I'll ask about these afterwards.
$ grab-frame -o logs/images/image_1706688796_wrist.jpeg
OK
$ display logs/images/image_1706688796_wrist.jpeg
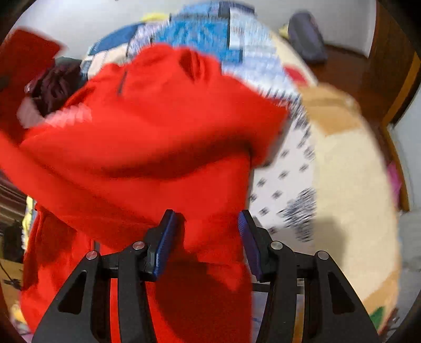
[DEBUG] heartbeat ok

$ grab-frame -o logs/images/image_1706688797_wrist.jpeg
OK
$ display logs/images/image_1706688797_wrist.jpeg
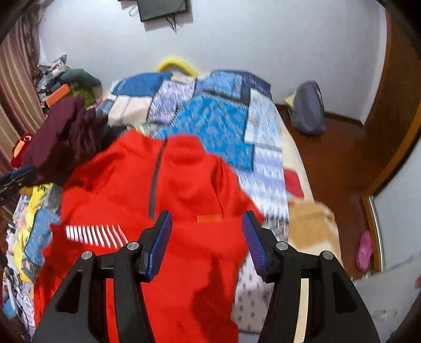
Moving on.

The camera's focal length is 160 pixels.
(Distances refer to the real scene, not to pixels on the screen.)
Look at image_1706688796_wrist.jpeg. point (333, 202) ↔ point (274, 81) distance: 180 millimeters
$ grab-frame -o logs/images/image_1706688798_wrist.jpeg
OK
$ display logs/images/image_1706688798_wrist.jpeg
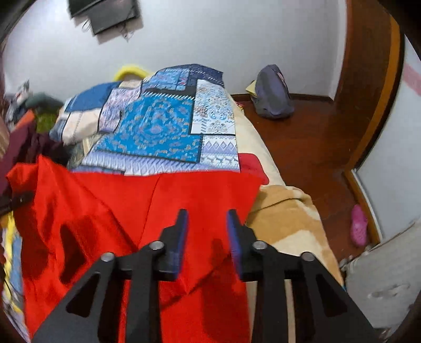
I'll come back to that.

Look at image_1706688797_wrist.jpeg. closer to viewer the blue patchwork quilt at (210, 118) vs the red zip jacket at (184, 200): the red zip jacket
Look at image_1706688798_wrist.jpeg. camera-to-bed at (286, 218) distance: 222 millimeters
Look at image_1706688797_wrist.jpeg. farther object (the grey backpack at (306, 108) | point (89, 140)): the grey backpack at (306, 108)
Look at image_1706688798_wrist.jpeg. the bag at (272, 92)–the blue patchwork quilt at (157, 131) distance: 1064 millimeters
